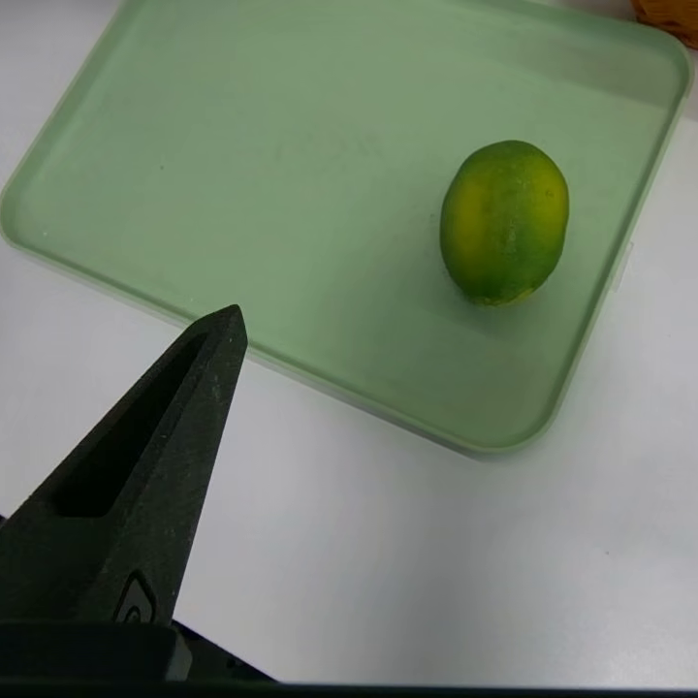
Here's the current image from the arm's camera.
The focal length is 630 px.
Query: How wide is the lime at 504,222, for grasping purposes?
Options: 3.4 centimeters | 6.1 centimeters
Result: 6.1 centimeters
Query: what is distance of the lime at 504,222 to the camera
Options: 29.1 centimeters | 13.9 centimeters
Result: 29.1 centimeters
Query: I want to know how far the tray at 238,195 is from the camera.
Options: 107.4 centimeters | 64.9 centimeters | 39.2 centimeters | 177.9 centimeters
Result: 39.2 centimeters
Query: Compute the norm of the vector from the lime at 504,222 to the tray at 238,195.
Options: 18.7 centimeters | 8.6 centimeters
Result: 18.7 centimeters
